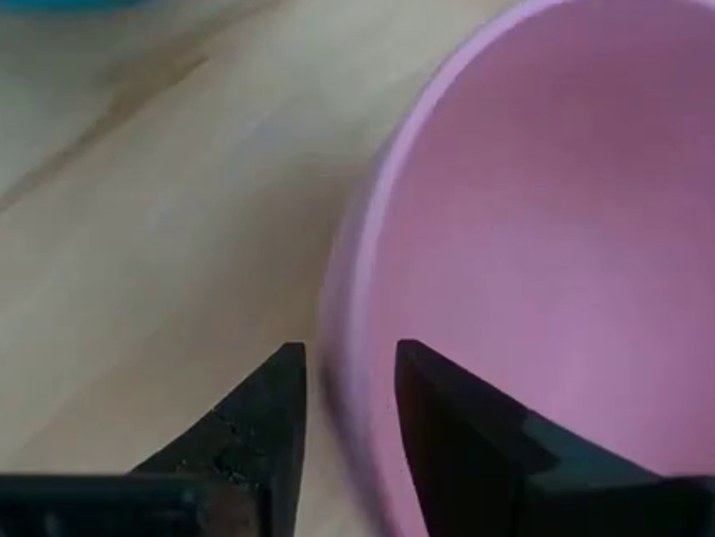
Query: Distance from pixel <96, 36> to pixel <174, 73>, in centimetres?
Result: roughly 2.2 cm
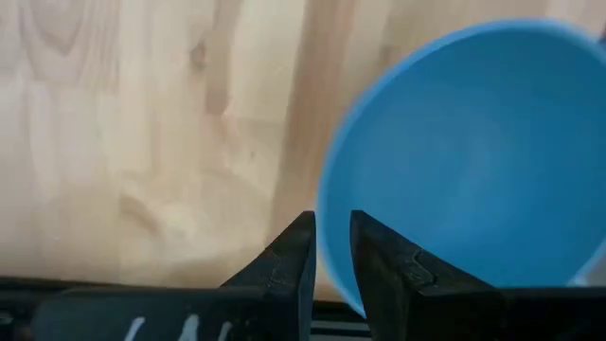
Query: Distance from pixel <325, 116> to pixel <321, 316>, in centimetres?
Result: roughly 13.6 cm
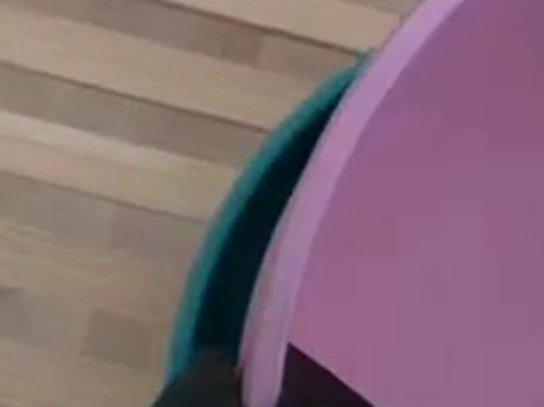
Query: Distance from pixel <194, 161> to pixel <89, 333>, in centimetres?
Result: roughly 4.8 cm
